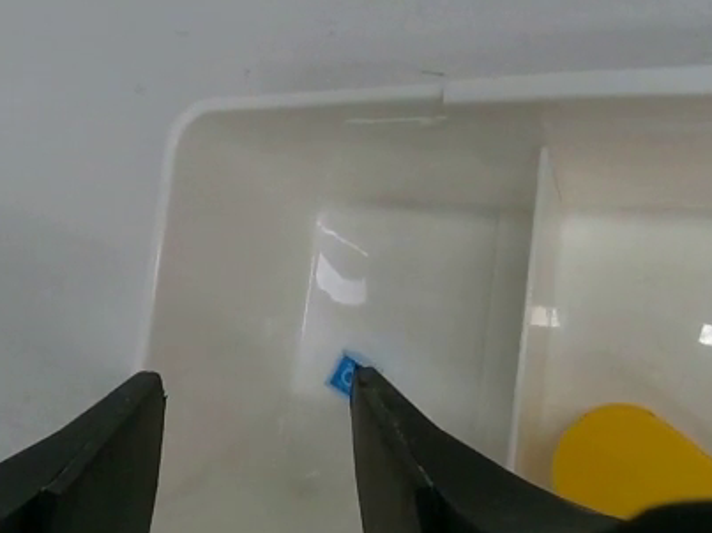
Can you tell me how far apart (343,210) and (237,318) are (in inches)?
2.75

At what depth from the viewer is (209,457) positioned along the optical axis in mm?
240

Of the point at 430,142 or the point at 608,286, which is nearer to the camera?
the point at 430,142

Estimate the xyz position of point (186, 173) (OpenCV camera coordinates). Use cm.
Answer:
(-5.5, -3.0, 22.3)

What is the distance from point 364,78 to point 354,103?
109 millimetres

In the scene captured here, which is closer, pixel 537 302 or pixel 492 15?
pixel 537 302

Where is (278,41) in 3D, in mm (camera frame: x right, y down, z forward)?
(-36, -104, 323)

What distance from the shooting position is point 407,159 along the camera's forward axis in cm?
23.5

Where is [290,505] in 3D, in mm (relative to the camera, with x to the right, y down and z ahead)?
(-27, 98, 281)

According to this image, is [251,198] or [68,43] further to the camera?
[68,43]

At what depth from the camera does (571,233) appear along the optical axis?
25.9 centimetres

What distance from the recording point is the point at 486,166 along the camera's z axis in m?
0.23

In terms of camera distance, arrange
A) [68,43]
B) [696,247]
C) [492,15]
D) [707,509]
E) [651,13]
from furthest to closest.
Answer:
[68,43], [492,15], [651,13], [696,247], [707,509]

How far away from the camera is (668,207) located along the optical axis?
0.25 m

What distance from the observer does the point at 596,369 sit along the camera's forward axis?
0.814 feet

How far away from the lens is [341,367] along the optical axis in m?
0.27

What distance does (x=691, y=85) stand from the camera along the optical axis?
0.551 ft

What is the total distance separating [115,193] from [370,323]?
152 mm

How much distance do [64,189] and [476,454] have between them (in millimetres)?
316

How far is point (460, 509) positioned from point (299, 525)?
221 millimetres

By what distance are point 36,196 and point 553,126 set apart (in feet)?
0.92

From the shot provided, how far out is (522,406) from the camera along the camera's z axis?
193 mm

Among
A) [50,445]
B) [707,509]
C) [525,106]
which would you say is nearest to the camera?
[707,509]
